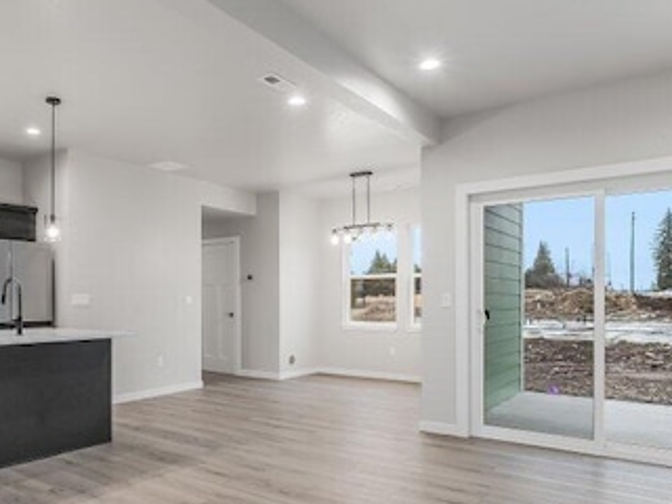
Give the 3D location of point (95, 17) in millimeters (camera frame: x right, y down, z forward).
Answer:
(-1417, -1353, 3265)

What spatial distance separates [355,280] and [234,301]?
1.99 metres

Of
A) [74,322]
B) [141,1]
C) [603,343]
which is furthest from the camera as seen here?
[74,322]

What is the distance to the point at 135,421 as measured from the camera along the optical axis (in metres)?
5.25

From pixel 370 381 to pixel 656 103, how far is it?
524cm

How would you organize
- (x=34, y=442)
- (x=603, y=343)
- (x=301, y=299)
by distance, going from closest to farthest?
(x=34, y=442), (x=603, y=343), (x=301, y=299)

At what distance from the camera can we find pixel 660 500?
12.1ft

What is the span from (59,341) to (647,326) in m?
4.59

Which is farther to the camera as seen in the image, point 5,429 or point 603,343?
point 603,343

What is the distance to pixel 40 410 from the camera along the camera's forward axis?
3918 mm

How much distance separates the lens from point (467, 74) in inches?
177

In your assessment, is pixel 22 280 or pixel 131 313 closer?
pixel 22 280

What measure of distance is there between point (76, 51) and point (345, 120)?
2.47 metres

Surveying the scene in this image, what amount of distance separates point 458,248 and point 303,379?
13.5 feet

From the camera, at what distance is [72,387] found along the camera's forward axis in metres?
4.19

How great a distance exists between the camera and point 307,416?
19.0 feet

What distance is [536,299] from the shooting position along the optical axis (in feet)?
17.1

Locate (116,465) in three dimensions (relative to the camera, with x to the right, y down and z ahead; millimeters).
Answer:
(-1612, 1566, 3828)

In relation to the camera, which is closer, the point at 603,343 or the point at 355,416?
the point at 603,343

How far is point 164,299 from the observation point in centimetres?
698

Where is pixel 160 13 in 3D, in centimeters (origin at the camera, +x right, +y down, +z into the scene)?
(-102, -134, 325)

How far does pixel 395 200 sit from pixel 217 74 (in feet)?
17.0

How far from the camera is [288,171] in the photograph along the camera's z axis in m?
7.39
